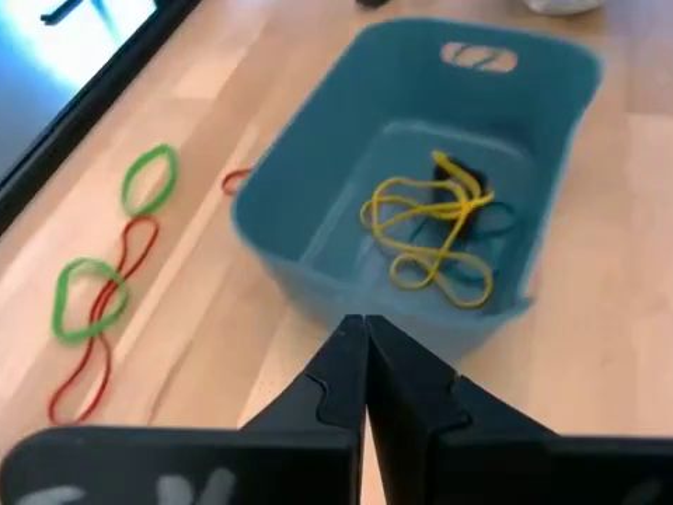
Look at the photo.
Operator: Which object lies further away from the lens, the spot at column 89, row 107 or the spot at column 390, row 218?
1. the spot at column 390, row 218 2. the spot at column 89, row 107
Robot: 2
Operator: From this vantage point, how far off is the spot at column 87, row 90?
1. 404 mm 2. 231 mm
Robot: 1
Operator: From the camera, how far is the spot at column 467, row 35?
1. 293 mm 2. 65 mm 3. 623 mm 4. 138 mm
Robot: 1
Operator: Which one is closer up, the spot at column 13, row 93 or the spot at column 110, row 288?
1. the spot at column 110, row 288 2. the spot at column 13, row 93
Robot: 1
Operator: I'd like the distance from the camera to the spot at column 476, row 42.
1. 292 mm 2. 507 mm 3. 878 mm
Robot: 1
Operator: What distance separates the spot at column 13, row 93 from the spot at column 476, row 42?
1. 897 mm 2. 1466 mm 3. 2396 mm
Robot: 3
